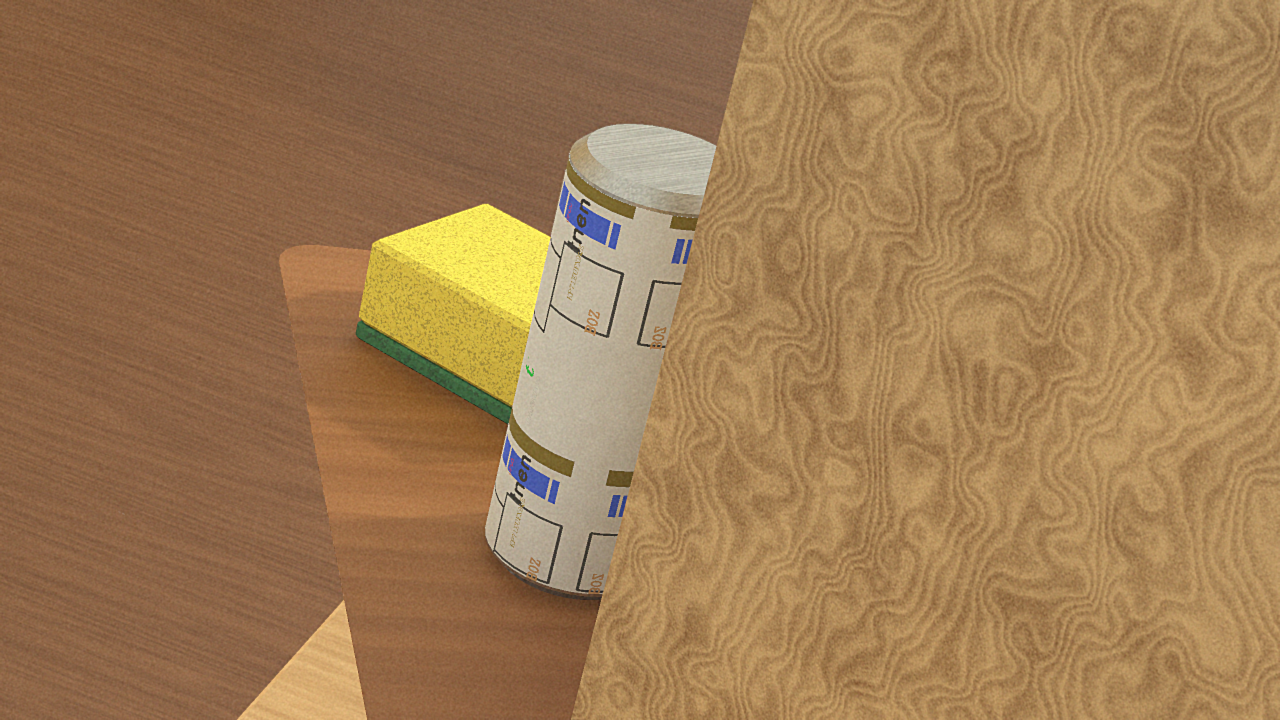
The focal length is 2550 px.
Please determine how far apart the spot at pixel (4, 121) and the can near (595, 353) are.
The vector from the spot at pixel (4, 121) to the can near (595, 353) has a length of 210 centimetres.
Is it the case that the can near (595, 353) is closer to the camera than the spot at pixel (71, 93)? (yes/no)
yes
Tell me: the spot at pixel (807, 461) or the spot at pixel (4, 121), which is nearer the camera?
Between the spot at pixel (807, 461) and the spot at pixel (4, 121), the lens is nearest to the spot at pixel (807, 461).
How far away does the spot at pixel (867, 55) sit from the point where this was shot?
By my estimate, the spot at pixel (867, 55) is 53 centimetres from the camera.
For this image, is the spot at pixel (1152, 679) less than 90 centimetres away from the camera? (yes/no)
yes
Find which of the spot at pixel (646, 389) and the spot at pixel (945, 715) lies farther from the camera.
Of the pair the spot at pixel (646, 389) and the spot at pixel (945, 715), the one farther out is the spot at pixel (646, 389).
